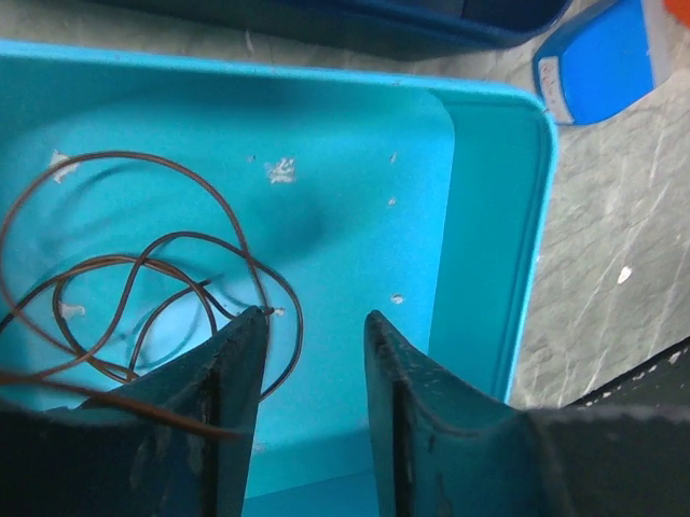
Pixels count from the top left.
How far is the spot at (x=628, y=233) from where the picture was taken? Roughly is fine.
Approximately 10 inches.
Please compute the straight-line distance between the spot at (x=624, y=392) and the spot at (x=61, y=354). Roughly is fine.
Approximately 13 inches.
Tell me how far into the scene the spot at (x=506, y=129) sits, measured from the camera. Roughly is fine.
Approximately 6 inches.
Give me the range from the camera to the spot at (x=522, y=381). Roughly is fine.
Approximately 10 inches.
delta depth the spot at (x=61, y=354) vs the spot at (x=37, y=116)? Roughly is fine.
Approximately 1 inch.
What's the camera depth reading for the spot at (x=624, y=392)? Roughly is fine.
Approximately 12 inches.
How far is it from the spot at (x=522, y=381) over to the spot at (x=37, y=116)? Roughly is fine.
Approximately 10 inches.
